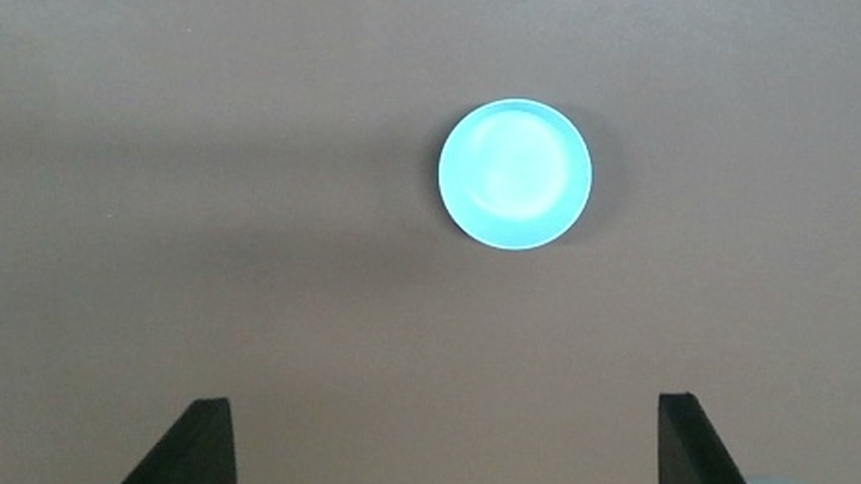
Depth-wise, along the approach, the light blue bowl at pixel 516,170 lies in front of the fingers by 442 mm.
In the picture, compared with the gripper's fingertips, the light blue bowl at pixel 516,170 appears higher.
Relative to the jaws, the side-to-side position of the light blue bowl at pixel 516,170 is 34 mm to the right.
